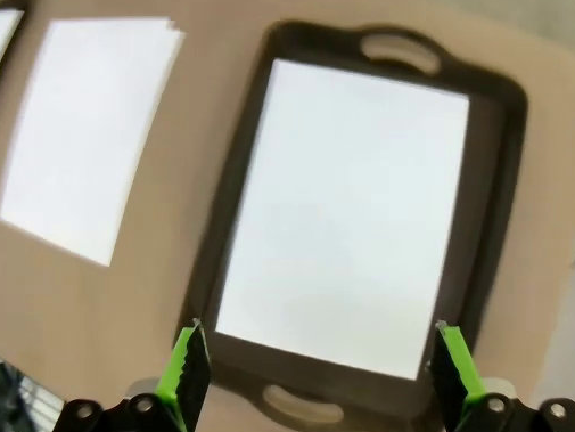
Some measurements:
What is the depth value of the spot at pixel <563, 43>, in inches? approx. 48.0in
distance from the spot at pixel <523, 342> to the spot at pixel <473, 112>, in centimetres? approx. 25.1cm
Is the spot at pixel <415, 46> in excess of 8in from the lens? yes
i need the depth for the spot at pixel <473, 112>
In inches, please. approx. 15.4in
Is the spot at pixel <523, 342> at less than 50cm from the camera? yes
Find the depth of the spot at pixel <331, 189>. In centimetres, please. approx. 40.9cm
